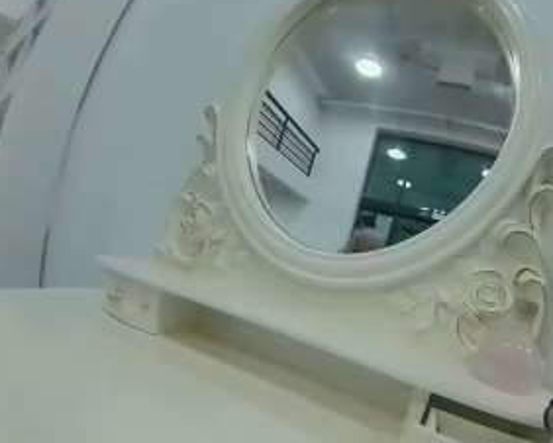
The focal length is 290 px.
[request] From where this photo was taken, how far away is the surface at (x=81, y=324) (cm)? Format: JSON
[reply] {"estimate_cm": 41.3}
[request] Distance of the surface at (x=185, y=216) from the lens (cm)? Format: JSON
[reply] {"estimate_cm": 57.8}
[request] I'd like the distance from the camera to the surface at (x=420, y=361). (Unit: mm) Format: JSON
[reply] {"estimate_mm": 281}
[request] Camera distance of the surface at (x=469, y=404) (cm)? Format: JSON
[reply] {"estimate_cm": 19.2}
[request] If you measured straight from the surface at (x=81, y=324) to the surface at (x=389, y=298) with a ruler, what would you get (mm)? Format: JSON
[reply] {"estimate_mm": 462}
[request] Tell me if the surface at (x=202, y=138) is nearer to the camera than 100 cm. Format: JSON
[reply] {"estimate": true}
